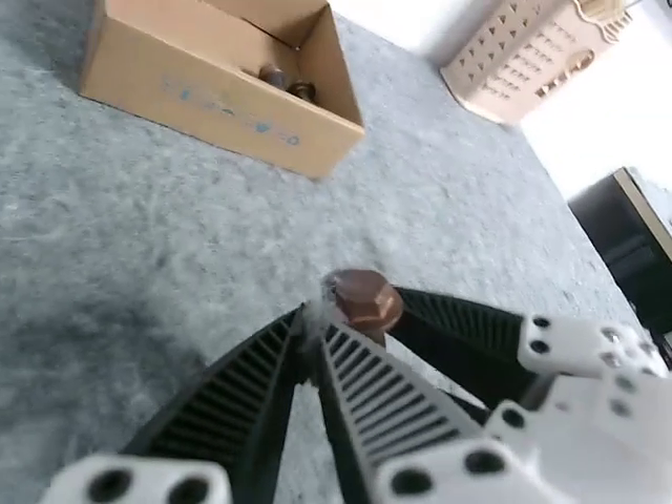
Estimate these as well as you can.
Is it the cardboard box at [201, 92] or the pale perforated container at [524, 47] that's closer to the camera? The cardboard box.
Point [243, 415] is how far from the camera? Measure in millimetres. Approximately 94 millimetres.
please estimate depth for point [500, 113]
Measure in millimetres. Approximately 641 millimetres.
Between point [174, 151] and point [571, 306], which is further from where the shot was taken? Point [571, 306].
Let me know whether point [299, 254] is farther from the camera than 170 millimetres. Yes.
Give me the depth of point [478, 249]. Measure in millimetres. Approximately 415 millimetres.
Under 42 millimetres from the camera, point [221, 439]? No.
